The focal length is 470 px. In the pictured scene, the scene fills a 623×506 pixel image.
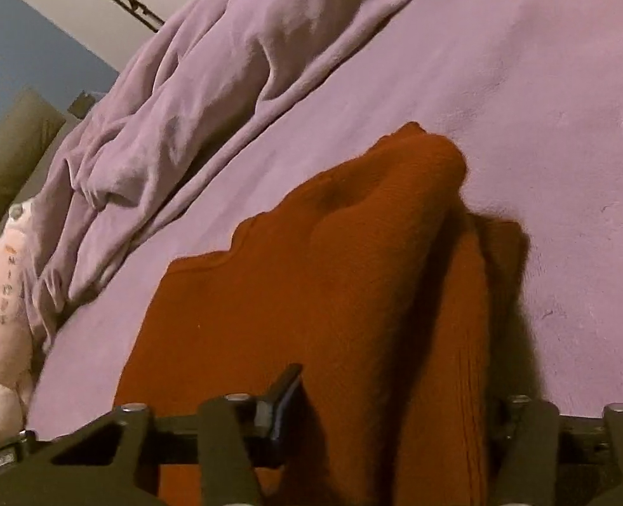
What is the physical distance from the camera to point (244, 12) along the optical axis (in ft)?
1.501

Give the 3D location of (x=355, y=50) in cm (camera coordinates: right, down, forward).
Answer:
(3.7, -19.0, 41.6)

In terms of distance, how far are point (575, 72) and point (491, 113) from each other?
0.046 m

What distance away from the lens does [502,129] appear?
0.196 meters

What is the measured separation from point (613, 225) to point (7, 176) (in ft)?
6.365

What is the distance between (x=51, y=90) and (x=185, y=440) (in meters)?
2.537

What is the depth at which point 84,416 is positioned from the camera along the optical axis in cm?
49.8

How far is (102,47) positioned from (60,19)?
331mm

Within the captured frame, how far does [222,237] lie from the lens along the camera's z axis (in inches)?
15.93

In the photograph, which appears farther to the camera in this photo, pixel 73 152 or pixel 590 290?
pixel 73 152

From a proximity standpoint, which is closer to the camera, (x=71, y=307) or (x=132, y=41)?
(x=71, y=307)

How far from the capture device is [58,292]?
842 millimetres

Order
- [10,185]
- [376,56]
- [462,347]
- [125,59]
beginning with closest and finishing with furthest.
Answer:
[462,347] < [376,56] < [10,185] < [125,59]

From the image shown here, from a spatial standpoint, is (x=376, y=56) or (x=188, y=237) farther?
(x=188, y=237)

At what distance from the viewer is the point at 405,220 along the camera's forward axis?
5.17 inches

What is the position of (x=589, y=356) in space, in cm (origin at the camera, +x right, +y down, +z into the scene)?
(7.9, 3.0, 11.7)

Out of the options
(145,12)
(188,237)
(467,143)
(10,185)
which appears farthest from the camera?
(145,12)

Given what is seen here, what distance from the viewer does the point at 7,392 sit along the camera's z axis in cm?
86.8

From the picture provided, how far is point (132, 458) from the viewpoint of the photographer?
7.2cm

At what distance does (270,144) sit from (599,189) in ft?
1.117

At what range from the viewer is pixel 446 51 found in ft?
0.903

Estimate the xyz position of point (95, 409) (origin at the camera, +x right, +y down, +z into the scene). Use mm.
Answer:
(-249, 172, 476)

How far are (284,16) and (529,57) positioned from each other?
0.962 ft
